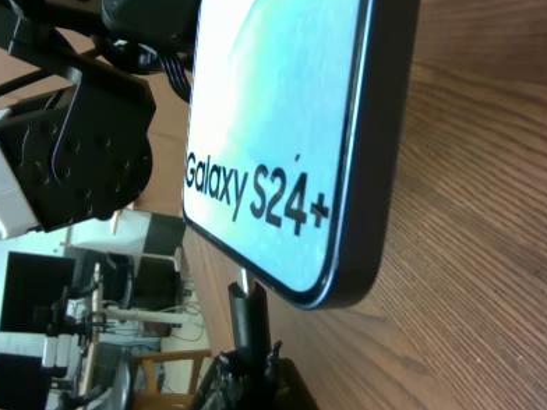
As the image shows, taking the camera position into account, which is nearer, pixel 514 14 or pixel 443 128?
pixel 514 14

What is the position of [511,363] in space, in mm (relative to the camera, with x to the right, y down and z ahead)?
(115, 77, 217)

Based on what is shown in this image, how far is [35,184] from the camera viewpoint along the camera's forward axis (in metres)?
0.214

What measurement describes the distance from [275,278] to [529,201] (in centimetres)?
20.1

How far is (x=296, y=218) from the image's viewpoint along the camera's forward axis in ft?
0.215

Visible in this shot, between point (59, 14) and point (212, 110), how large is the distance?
0.244ft

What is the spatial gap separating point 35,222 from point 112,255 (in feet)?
12.903

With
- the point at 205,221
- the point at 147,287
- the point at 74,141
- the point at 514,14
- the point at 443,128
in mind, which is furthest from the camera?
the point at 147,287

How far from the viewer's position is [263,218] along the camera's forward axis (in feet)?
0.247

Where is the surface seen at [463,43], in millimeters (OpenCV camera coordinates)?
(120, -101, 286)

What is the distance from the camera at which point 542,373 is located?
203mm

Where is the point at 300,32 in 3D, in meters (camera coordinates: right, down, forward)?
(0.004, -0.026, 0.069)

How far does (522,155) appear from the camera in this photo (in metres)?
0.234

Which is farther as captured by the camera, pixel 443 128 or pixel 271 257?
pixel 443 128

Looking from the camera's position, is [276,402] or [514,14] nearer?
[276,402]

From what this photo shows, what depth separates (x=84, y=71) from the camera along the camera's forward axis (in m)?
0.204

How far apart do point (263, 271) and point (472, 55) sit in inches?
10.23

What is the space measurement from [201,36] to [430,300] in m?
0.218

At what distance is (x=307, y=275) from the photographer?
0.202 ft

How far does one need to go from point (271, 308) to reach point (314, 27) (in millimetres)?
436

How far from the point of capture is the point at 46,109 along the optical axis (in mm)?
212

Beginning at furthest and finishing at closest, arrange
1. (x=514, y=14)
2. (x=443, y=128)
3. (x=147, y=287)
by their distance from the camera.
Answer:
(x=147, y=287) → (x=443, y=128) → (x=514, y=14)

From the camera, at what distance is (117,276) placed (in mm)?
3796
